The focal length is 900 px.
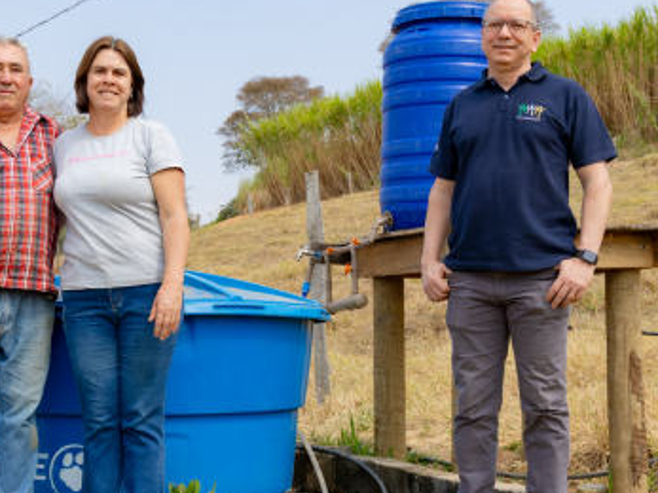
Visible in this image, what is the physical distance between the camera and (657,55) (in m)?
17.2

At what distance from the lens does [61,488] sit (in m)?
3.02

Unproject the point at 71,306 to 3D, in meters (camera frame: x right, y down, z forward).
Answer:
(-0.81, 0.19, 2.75)

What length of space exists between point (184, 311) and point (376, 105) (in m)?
18.3

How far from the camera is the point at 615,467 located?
3745 millimetres

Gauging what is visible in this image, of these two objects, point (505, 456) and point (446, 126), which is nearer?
point (446, 126)

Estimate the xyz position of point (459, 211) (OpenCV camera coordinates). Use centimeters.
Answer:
(41, -11, 288)

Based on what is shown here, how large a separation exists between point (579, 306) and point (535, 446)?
23.1 feet

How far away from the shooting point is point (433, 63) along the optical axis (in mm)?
3993

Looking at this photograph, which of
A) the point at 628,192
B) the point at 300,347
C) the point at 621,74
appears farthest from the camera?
the point at 621,74

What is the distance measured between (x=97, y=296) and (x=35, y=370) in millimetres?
352

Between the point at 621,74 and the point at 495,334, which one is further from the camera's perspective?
the point at 621,74

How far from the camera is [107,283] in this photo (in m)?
2.70

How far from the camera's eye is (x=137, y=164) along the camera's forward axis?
9.05 ft

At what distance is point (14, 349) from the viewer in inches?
110

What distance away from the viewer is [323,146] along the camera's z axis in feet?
72.8

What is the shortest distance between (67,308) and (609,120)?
1650cm

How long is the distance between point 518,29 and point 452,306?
0.88m

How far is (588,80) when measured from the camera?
17.9m

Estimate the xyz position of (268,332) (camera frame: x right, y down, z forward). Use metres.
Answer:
(-0.21, 0.30, 3.15)

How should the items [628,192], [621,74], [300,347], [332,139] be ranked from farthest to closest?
[332,139]
[621,74]
[628,192]
[300,347]

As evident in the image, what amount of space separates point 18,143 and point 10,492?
3.73ft

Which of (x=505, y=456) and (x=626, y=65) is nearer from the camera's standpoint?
(x=505, y=456)
